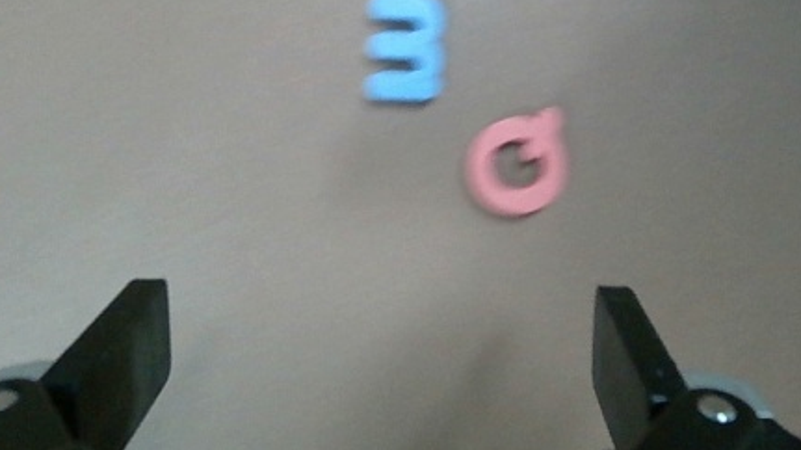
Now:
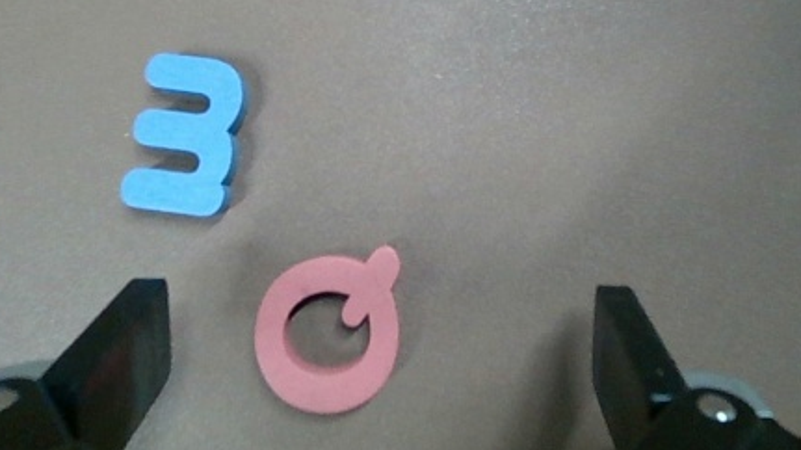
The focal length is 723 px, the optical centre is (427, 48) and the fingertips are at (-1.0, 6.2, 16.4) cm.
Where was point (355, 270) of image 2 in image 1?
[531, 124]
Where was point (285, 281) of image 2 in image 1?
[484, 135]
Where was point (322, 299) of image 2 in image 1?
[511, 145]
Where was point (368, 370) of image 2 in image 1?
[548, 184]
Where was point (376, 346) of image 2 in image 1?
[551, 169]
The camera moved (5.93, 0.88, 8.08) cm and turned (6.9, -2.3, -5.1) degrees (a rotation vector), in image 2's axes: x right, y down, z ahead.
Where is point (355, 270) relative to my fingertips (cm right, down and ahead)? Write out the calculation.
In image 1: (531, 124)
Lens distortion: small
Without the rotation = (531, 124) rotated by (-6.9, 2.3, 5.1) degrees = (552, 225)
Parallax in x = 552 - 355 = 197 px
Pixels from centre = 552 - 427 = 125 px
Depth = (focal length · move right - pixels from centre · move ahead) / parallax = (723 · 5.93 - 125 · 8.08) / 197 = (4287.39 - 1010) / 197 = 3277.39 / 197 = 16.6 cm
Right of the camera = (x - centre x) · depth / focal length = (355 - 427) · 16.6 / 723 = -1.7 cm
Down from the camera = (y - centre y) · depth / focal length = (270 - 48) · 16.6 / 723 = 5.1 cm
From the fingertips = (right, down, depth) - fingertips = (-1.7, 5.1, 16.6) - (-1.0, 6.2, 16.4) = (-0.7, -1.1, 0.2) cm
Between the fingers? maybe
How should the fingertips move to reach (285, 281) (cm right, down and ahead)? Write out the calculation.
In image 1: (484, 135)
Lens distortion: small
Without the rotation = (484, 135) rotated by (-6.9, 2.3, 5.1) degrees = (503, 232)
Parallax in x = 503 - 285 = 218 px
Pixels from centre = 503 - 427 = 76 px
Depth = (focal length · move right - pixels from centre · move ahead) / parallax = (723 · 5.93 - 76 · 8.08) / 218 = (4287.39 - 614.08) / 218 = 3673.31 / 218 = 16.9 cm
Right of the camera = (x - centre x) · depth / focal length = (285 - 427) · 16.9 / 723 = -3.3 cm
Down from the camera = (y - centre y) · depth / focal length = (281 - 48) · 16.9 / 723 = 5.4 cm
From the fingertips = (right, down, depth) - fingertips = (-3.3, 5.4, 16.9) - (-1.0, 6.2, 16.4) = (-2.3, -0.8, 0.5) cm
Between the fingers? maybe
